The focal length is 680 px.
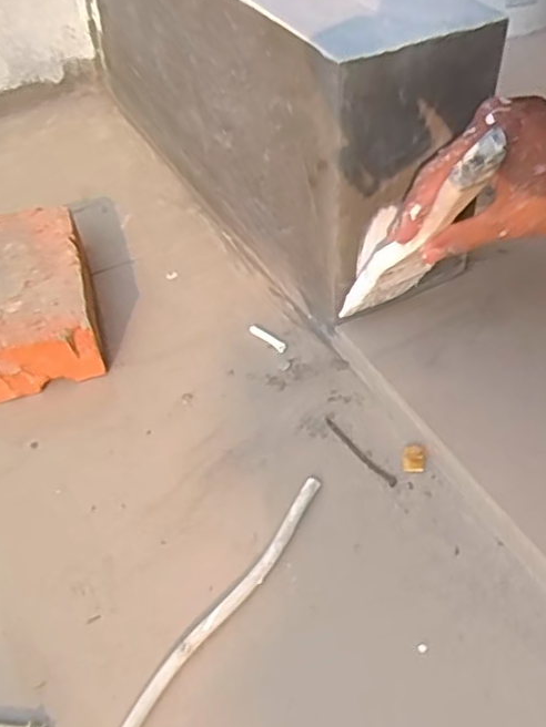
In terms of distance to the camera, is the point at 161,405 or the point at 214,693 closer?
the point at 214,693

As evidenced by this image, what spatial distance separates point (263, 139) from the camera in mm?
529

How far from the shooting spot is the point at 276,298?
60.9 centimetres

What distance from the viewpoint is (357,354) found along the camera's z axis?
0.53m

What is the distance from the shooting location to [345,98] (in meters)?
0.41

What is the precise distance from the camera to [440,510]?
0.45m

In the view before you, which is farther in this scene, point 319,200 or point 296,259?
point 296,259

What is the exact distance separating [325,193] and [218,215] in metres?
0.24

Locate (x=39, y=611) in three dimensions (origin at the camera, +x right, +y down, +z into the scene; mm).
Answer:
(-144, 153, 420)

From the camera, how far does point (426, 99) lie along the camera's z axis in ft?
1.46

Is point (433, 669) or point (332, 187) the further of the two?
point (332, 187)

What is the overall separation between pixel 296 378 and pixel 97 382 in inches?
6.28

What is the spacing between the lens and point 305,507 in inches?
17.71

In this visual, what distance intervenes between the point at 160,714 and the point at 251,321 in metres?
0.32

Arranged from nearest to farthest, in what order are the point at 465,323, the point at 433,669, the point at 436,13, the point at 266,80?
the point at 433,669, the point at 436,13, the point at 266,80, the point at 465,323

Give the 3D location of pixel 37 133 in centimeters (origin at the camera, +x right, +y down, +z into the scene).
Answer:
(-28.6, -27.9, 84.8)

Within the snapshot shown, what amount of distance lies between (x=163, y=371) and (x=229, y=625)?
22.1cm

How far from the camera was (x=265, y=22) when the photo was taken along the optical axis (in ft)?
1.51

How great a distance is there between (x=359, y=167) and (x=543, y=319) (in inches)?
8.27

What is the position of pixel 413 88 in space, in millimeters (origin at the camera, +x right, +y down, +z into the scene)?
(90, -176, 434)

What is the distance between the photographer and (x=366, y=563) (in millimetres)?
425

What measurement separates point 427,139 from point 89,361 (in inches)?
11.92

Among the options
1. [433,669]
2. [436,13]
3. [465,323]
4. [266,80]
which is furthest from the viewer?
[465,323]
